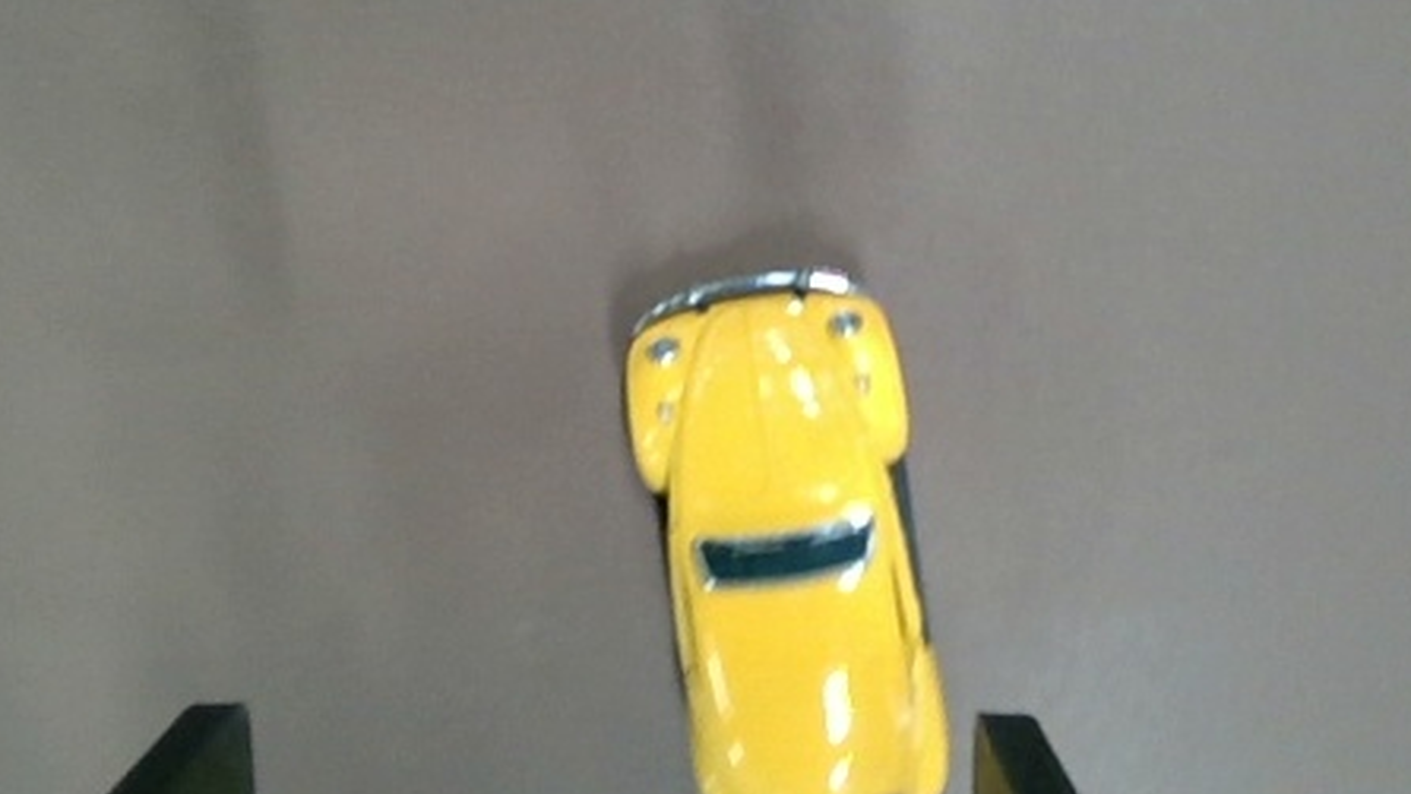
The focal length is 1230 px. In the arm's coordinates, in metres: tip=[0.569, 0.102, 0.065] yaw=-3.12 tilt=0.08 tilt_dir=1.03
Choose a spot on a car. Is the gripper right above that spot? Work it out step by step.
Car: pixel (783, 574)
Going straight down, the gripper lands at: (657, 547)
Offset right in the image: about 0.022 m
Offset up in the image: about 0.011 m (measured in the arm's xy plane; from this camera angle, the point appears below the landing spot)
Image right, in the arm's axes = (cos(yaw), sin(yaw)) = (cos(-3.12), sin(-3.12)) = (-1.000, -0.022)
Image up, in the arm's axes = (-sin(yaw), cos(yaw)) = (0.022, -1.000)
Move = offset right * image right + offset up * image up = 0.022 * (-1.000, -0.022) + 0.011 * (0.022, -1.000) = (-0.022, -0.011) m
Goal = tip + move = (0.569, 0.102) + (-0.022, -0.011) = (0.547, 0.091) m
Length of the move = sqrt((-0.022)^2 + (-0.011)^2) = 0.025 m
Lined up (within 0.02 m)? 0.025 >= 0.02, so no
